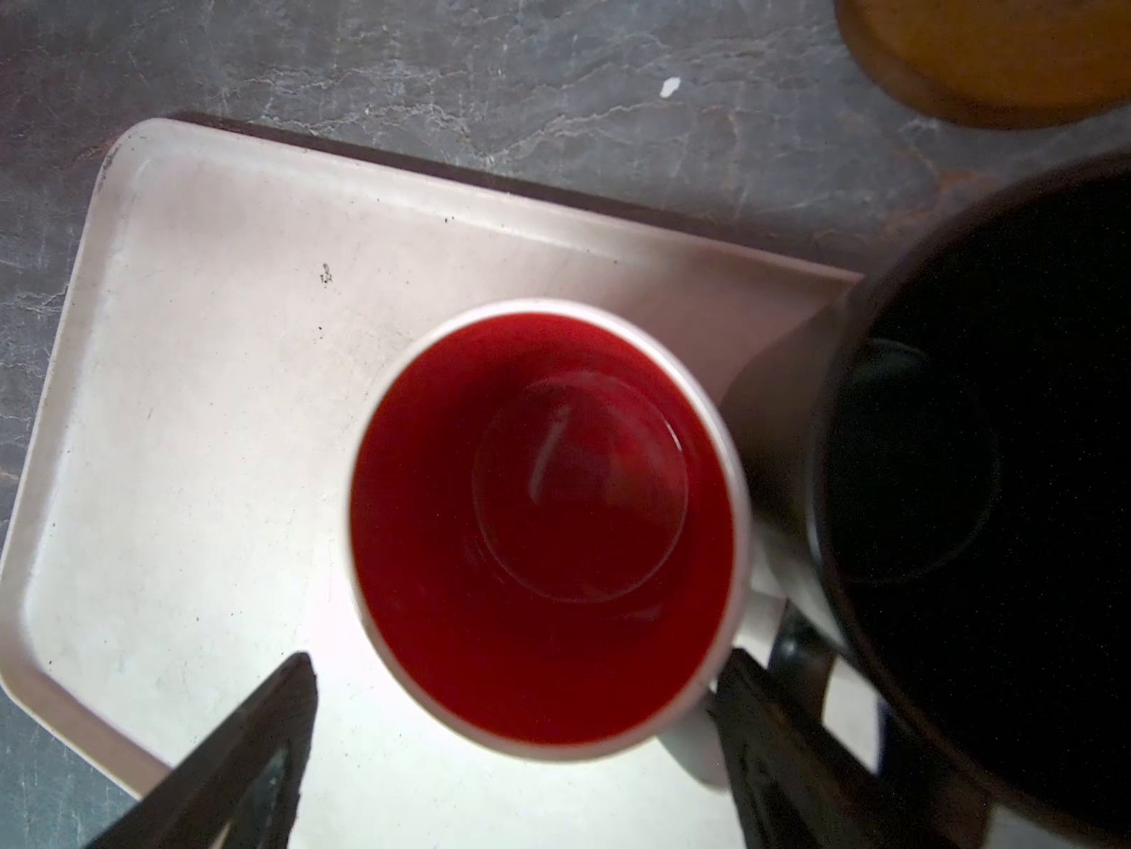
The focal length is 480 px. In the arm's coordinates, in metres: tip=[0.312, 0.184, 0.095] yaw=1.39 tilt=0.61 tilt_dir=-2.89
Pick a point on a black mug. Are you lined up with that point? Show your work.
Black mug: at (961, 429)
Where the gripper would land if lowered straight down: (573, 586)
Offset right in the picture ≈ 0.112 m
Offset up in the picture ≈ 0.051 m
Picture right, in the arm's axes = (cos(yaw), sin(yaw)) = (cos(1.39), sin(1.39)) = (0.180, 0.984)
Picture up, in the arm's axes = (-sin(yaw), cos(yaw)) = (-0.984, 0.180)
Move = offset right * picture right + offset up * picture up = 0.112 * (0.180, 0.984) + 0.051 * (-0.984, 0.180) = (-0.030, 0.119) m
New position = tip + move = (0.312, 0.184) + (-0.030, 0.119) = (0.282, 0.303) m
Distance to move = sqrt((-0.030)^2 + 0.119^2) = 0.123 m
Lined up (within 0.02 m)? 0.123 >= 0.02, so no
